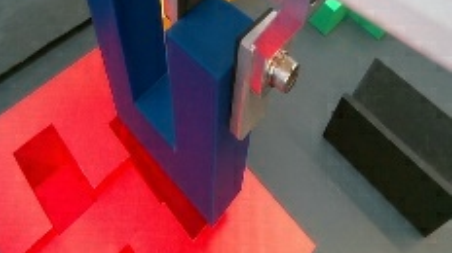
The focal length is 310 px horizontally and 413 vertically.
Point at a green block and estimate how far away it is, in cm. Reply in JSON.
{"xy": [332, 12], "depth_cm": 38.0}
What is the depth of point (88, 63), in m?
0.279
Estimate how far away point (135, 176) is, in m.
0.246
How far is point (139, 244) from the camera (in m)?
0.213
